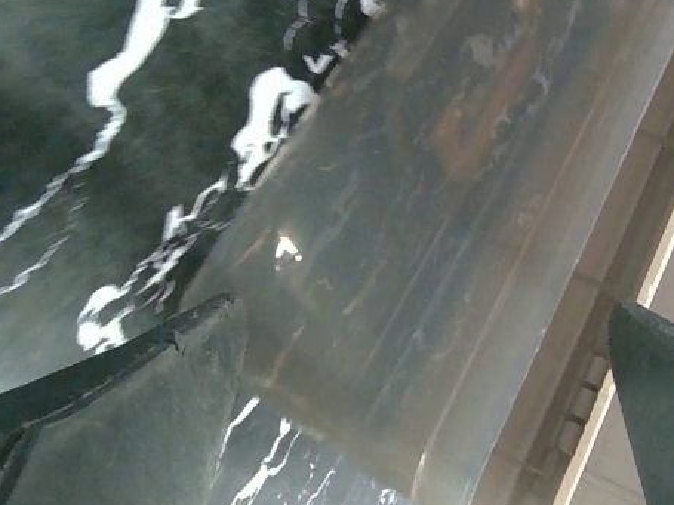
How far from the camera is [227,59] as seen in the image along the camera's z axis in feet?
0.606

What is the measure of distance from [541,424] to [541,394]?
0.015 meters

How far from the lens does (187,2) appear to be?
0.166 metres

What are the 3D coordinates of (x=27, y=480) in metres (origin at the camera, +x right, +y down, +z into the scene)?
(-0.033, 0.025, 0.075)

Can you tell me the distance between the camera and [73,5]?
0.143m

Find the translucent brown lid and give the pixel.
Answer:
(471, 169)

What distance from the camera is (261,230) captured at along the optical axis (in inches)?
8.46

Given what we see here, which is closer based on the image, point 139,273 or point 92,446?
point 92,446

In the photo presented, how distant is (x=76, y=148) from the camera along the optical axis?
0.515 ft

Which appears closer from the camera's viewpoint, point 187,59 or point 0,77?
point 0,77

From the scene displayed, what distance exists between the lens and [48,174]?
0.154m

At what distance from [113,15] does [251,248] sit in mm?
84

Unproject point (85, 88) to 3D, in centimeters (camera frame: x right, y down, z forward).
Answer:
(-5.6, -3.7, 15.3)

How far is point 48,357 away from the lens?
0.569ft

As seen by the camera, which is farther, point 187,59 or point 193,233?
point 193,233

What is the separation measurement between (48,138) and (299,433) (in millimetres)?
198

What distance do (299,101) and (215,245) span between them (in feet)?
0.181

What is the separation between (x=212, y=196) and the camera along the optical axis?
0.657ft
